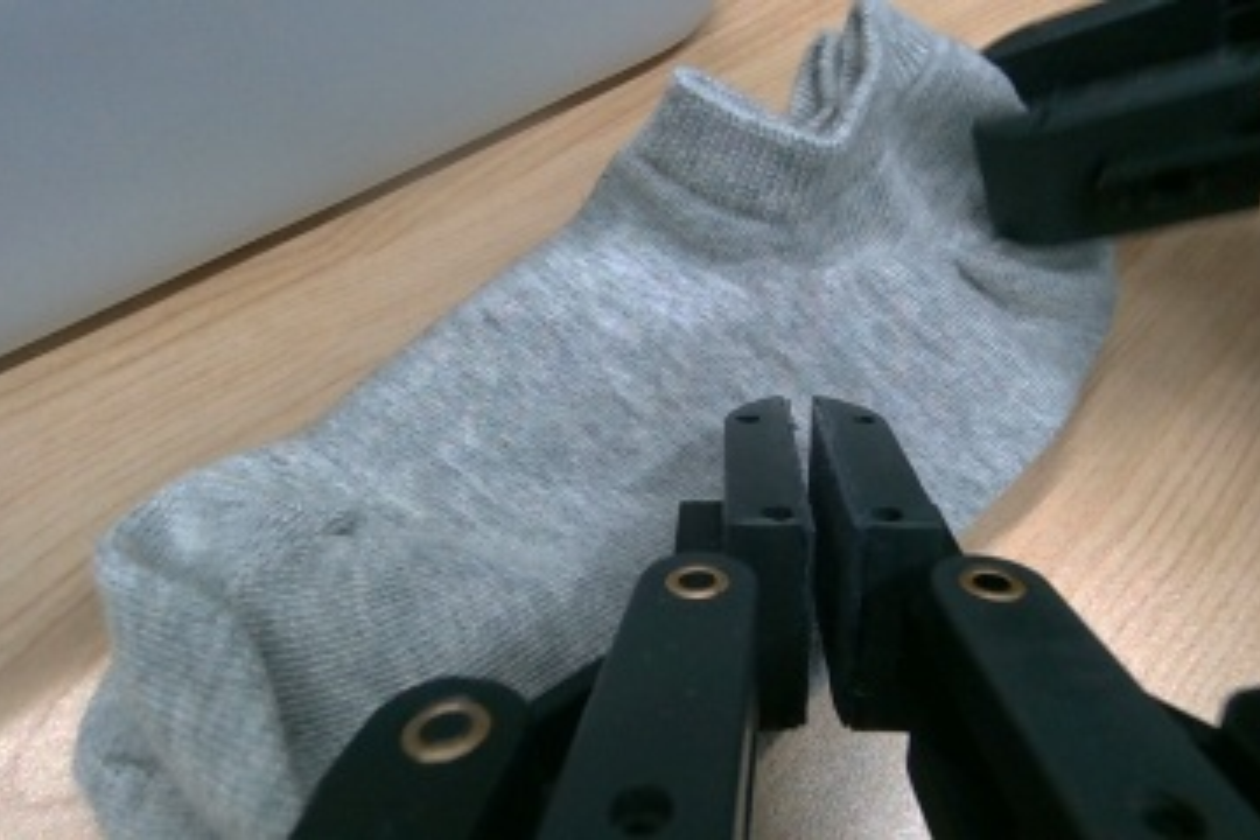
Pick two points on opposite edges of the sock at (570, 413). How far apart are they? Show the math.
Actual span ≈ 12.7 cm
Opposite edges: (109, 619), (988, 227)
Apparent span = sqrt((988 - 109)^2 + (619 - 227)^2) = 962 px
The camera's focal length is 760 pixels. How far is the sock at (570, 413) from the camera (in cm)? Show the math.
Distance = focal length * actual span / apparent span = 760 * 12.7 / 962 = 10.0 cm
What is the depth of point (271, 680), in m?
0.08
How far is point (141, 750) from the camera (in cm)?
7.7
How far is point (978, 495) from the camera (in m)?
0.11
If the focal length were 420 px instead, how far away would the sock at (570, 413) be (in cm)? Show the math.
Distance = focal length * actual span / apparent span = 420 * 12.7 / 962 = 5.5 cm
